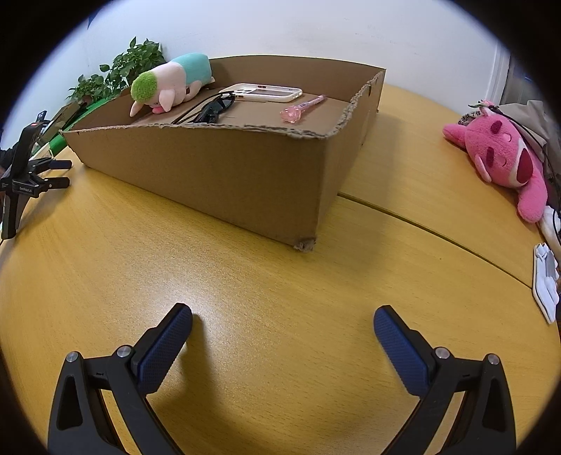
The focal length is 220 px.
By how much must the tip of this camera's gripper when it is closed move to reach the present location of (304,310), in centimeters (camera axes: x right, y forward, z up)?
(1.1, -1.6, -0.1)

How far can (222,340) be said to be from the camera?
10.3 centimetres

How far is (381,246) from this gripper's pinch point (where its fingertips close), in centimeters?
7.6

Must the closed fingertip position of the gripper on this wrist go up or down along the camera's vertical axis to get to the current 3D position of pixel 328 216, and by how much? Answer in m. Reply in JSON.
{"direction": "up", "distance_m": 0.056}

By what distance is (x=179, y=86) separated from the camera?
0.284 metres

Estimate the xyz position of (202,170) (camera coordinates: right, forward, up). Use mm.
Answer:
(-47, 116, 42)

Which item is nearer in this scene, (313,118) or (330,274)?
(330,274)

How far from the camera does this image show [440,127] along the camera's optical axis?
31.7 cm

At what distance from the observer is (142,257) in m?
0.133

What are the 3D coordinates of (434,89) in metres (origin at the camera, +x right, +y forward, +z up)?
(0.572, 0.495, 0.572)

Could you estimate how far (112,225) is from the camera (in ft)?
0.501

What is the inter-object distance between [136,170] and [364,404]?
0.784 ft

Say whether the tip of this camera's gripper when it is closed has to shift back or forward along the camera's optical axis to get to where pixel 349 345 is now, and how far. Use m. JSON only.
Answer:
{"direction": "back", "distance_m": 0.028}

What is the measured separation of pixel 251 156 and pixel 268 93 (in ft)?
1.068

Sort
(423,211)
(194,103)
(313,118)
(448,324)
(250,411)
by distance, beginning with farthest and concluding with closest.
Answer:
(194,103) > (313,118) > (423,211) > (448,324) > (250,411)

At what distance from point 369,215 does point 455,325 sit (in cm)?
10.5

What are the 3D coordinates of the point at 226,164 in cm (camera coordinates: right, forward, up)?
(-2.9, 10.5, 4.0)

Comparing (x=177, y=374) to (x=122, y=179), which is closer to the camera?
(x=177, y=374)

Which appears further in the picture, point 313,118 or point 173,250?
point 313,118

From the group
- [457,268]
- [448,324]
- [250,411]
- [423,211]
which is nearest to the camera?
[250,411]

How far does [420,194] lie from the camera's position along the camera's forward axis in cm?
17.3

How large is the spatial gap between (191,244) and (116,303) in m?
0.071

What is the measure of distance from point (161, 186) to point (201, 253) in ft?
0.244

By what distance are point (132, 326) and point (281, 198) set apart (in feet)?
0.391

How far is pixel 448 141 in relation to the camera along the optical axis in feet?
0.897

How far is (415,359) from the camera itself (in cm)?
6.2

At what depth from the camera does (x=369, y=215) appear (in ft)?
0.508
